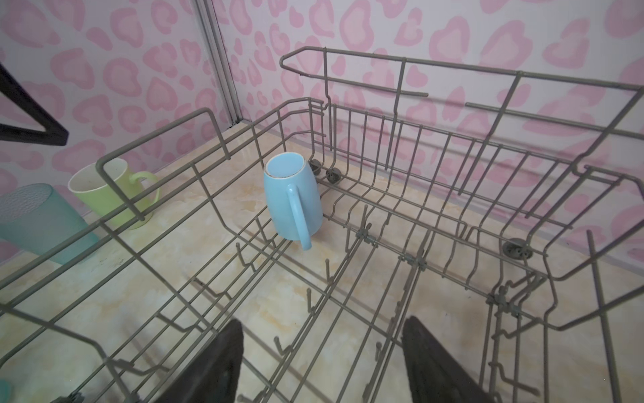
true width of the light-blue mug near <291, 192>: 73 mm
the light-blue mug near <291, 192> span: 129 mm
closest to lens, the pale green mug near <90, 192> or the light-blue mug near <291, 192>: the light-blue mug
